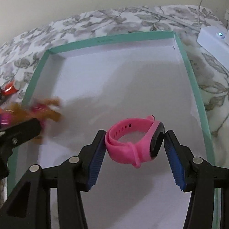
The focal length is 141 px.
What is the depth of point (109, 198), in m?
0.115
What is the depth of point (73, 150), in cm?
14.5
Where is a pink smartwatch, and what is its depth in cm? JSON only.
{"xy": [122, 150], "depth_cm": 9.7}
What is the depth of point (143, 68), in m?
0.198
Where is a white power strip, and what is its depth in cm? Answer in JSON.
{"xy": [228, 49], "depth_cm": 17.5}
